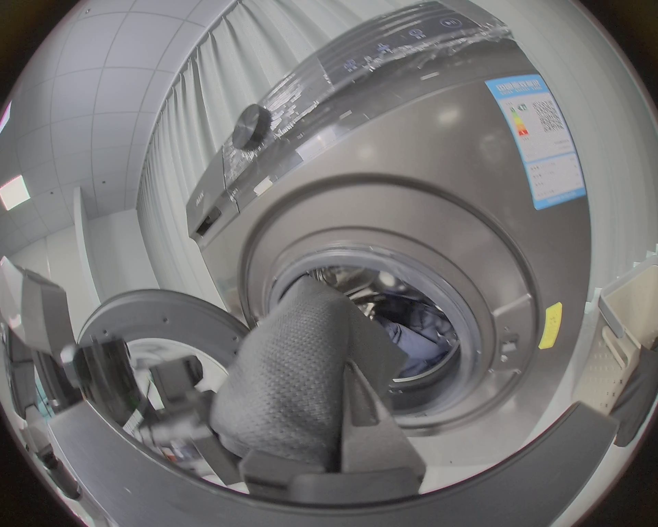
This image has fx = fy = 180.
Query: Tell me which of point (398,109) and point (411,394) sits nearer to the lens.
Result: point (398,109)
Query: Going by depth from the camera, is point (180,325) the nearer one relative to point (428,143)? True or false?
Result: False.
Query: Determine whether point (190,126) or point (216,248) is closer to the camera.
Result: point (216,248)
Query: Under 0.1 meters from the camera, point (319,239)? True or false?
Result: False.
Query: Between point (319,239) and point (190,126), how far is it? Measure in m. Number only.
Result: 1.770
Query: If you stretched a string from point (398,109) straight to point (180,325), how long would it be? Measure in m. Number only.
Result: 0.408
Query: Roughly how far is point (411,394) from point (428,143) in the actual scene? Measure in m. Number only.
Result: 0.367
